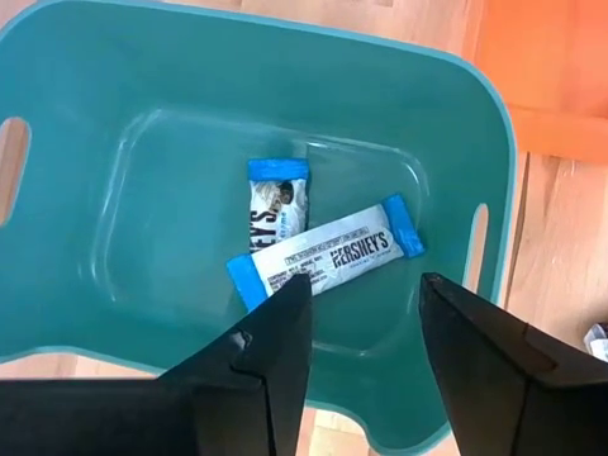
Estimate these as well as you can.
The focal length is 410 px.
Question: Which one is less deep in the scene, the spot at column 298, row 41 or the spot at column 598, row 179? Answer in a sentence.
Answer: In the comparison between the spot at column 298, row 41 and the spot at column 598, row 179, the closer to the camera is the spot at column 298, row 41.

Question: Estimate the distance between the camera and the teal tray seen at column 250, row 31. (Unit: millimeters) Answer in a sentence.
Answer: The camera sees the teal tray seen at column 250, row 31 at a depth of 159 millimetres.

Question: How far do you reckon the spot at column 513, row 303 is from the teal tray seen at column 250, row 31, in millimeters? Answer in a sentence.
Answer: The 3D distance between the spot at column 513, row 303 and the teal tray seen at column 250, row 31 comes to 181 millimetres.

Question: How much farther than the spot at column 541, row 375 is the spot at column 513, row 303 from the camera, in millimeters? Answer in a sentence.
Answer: The difference in camera distance, the spot at column 513, row 303 minus the spot at column 541, row 375, is 150 millimetres.

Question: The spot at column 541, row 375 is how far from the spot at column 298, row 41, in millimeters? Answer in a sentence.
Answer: The spot at column 298, row 41 and the spot at column 541, row 375 sit about 141 millimetres from each other.

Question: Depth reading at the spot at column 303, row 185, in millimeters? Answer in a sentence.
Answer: From the lens, the spot at column 303, row 185 is about 211 millimetres away.

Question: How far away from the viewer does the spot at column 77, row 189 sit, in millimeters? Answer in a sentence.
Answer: The spot at column 77, row 189 is at a depth of 217 millimetres.

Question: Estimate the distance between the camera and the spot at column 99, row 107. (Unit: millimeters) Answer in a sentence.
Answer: The spot at column 99, row 107 is at a depth of 213 millimetres.

